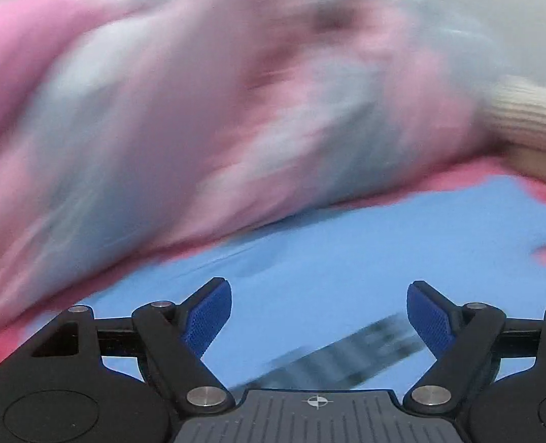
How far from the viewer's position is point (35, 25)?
324 mm

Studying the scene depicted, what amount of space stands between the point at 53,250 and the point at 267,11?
1.367ft

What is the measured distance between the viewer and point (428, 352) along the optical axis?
24.3 cm

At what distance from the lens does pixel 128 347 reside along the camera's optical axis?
97 millimetres

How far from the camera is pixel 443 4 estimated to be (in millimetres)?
637

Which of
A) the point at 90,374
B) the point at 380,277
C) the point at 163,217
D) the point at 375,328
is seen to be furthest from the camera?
the point at 163,217

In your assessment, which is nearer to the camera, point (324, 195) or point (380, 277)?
point (380, 277)

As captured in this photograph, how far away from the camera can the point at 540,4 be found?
3.181ft

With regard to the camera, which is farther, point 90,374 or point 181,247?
point 181,247

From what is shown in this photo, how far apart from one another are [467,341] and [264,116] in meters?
0.387

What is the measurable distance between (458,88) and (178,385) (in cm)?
59.1

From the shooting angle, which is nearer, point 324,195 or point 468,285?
point 468,285

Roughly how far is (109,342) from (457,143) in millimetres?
569

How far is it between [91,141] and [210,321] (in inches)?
11.41

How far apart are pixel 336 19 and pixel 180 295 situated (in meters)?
0.462

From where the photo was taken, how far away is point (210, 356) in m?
0.278

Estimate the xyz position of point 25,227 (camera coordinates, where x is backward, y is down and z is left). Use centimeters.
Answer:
(-32.6, 1.0, 25.1)

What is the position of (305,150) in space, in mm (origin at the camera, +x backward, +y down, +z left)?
(-415, -78, -35)

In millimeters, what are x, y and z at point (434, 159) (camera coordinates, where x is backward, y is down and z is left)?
(-520, -90, -236)

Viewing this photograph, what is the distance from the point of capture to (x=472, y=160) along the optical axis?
55.3 centimetres

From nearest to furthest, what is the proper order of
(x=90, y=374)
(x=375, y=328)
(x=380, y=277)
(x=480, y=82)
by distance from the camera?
1. (x=90, y=374)
2. (x=375, y=328)
3. (x=380, y=277)
4. (x=480, y=82)

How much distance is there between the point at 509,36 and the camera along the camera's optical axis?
3.778ft

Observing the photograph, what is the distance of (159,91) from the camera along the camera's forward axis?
1.246 ft
